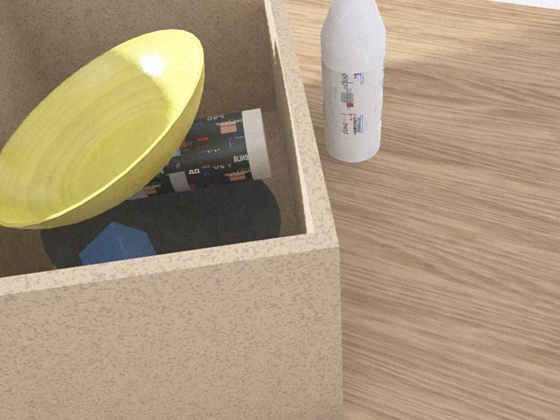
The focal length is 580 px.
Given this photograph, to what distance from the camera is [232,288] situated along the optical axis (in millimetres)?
296

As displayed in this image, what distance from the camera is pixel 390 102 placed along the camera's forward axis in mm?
681

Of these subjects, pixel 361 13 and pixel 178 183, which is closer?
pixel 178 183

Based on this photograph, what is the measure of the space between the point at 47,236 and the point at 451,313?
0.336 meters

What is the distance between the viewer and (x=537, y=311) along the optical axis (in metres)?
0.490

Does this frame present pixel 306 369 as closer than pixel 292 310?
No

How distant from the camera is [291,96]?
35.7 cm

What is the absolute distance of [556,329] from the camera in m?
0.478

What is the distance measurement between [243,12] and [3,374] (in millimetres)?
404

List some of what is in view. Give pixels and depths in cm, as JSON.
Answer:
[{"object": "bowl", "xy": [102, 132], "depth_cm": 47.3}]

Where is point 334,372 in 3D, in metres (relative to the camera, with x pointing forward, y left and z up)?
(0.383, -0.036, -0.107)

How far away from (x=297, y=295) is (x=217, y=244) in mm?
188

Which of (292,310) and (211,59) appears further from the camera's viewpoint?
(211,59)

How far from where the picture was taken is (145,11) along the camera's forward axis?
574 mm

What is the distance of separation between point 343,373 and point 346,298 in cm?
7.0

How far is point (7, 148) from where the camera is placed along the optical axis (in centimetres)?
45.3

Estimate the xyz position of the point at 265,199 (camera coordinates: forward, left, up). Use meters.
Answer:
(0.512, 0.013, 0.009)

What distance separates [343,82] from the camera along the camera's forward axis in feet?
1.794
